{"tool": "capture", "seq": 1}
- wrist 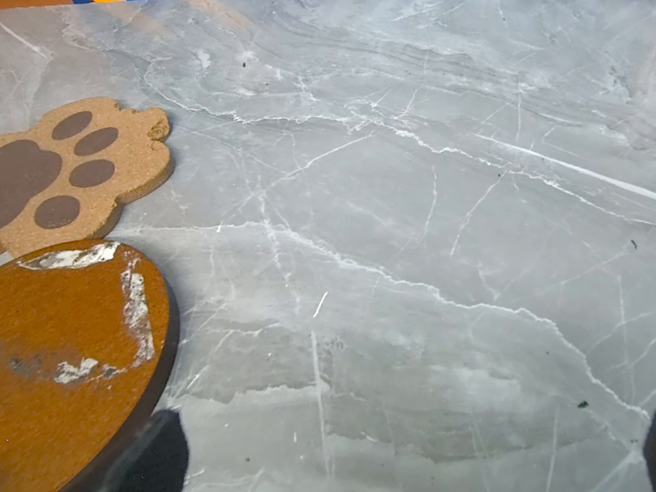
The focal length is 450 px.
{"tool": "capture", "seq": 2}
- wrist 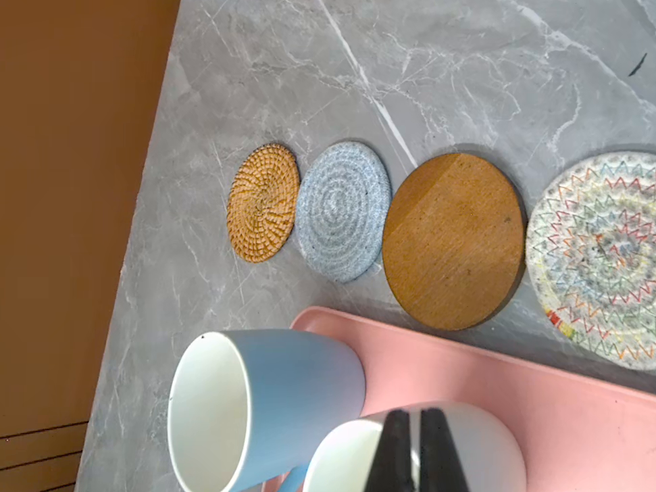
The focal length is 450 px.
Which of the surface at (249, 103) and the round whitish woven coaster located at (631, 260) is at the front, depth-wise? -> The round whitish woven coaster located at (631, 260)
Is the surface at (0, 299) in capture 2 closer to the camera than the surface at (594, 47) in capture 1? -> No
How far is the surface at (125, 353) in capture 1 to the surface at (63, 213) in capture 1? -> About 0.097 meters
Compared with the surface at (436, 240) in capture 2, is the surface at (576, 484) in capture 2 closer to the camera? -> Yes
